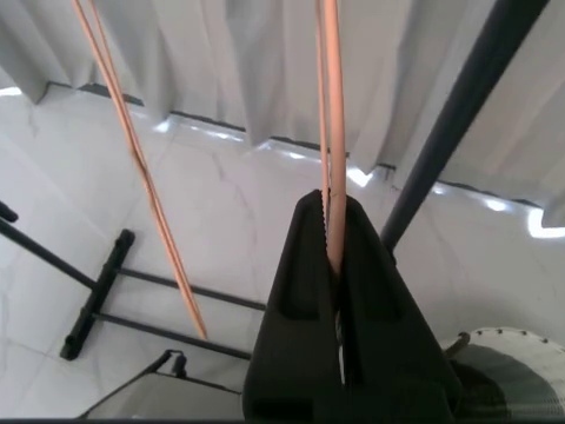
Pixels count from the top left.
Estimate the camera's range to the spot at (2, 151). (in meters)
About 1.430m
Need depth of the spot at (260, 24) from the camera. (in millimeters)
About 1023mm
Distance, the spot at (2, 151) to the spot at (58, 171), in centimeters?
About 24.9cm
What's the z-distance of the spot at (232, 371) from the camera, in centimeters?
About 105.7cm
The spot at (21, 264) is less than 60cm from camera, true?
Nope
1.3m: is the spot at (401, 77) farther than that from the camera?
Nope
